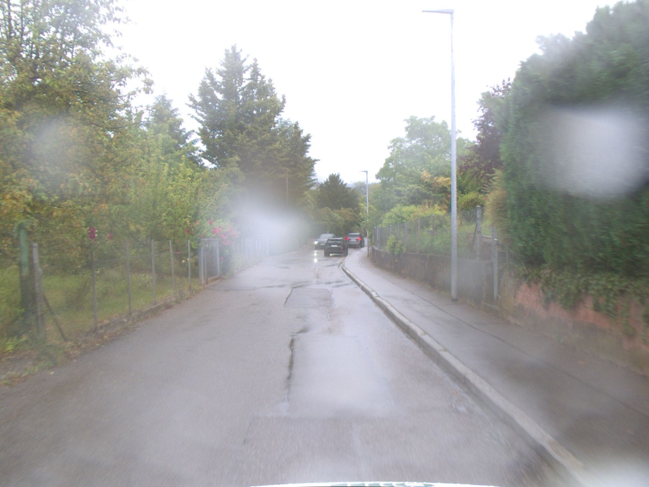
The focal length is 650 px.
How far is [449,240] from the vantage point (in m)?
16.2

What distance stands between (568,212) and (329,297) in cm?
963

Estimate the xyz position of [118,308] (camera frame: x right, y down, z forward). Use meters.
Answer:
(-3.84, 1.15, 12.36)

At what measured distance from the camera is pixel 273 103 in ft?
195

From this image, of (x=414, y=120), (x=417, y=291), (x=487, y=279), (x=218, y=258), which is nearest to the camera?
(x=487, y=279)

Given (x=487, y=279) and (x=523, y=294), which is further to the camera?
(x=487, y=279)

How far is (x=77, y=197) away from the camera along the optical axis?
8.96m

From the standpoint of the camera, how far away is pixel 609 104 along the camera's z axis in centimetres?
633

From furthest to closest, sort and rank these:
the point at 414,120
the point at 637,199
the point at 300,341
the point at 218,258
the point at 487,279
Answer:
the point at 414,120
the point at 218,258
the point at 487,279
the point at 300,341
the point at 637,199

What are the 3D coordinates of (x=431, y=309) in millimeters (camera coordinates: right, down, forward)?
(2104, 1246, 12840)

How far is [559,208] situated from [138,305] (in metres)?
8.17

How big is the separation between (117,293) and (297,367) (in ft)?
25.6

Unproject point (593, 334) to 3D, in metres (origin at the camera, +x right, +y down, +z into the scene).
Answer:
(3.25, 1.05, 7.83)

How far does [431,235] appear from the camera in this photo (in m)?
19.1

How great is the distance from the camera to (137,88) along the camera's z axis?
929 cm

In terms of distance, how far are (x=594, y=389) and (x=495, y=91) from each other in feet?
17.2

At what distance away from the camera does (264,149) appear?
65599 mm

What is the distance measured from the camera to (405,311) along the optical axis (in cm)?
1275

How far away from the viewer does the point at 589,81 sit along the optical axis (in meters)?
6.81

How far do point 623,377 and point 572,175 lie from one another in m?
2.29

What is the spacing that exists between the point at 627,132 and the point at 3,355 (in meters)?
6.99

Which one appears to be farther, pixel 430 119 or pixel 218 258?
pixel 430 119

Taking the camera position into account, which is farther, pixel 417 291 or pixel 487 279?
pixel 417 291
